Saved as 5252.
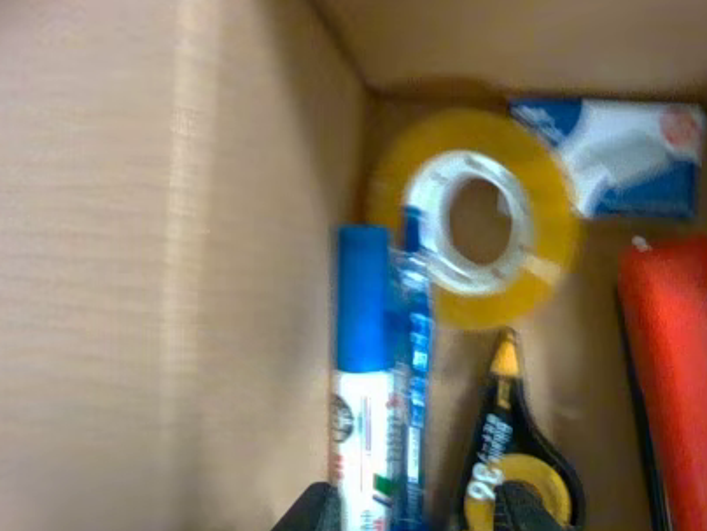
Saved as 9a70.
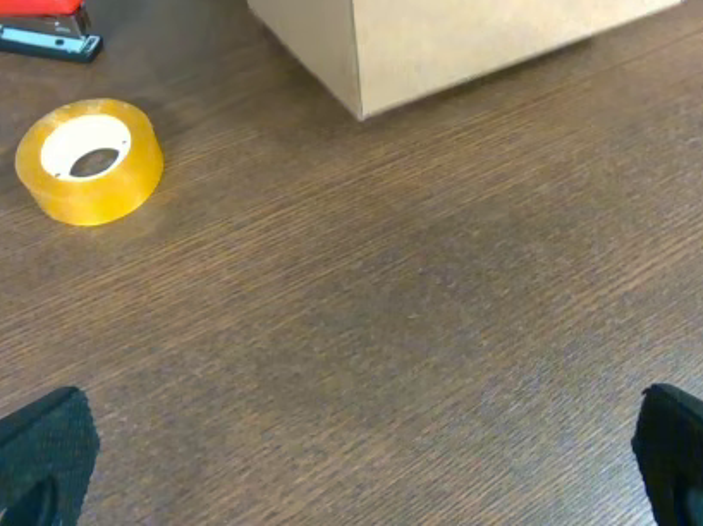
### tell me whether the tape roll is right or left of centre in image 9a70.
left

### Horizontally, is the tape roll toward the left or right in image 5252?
right

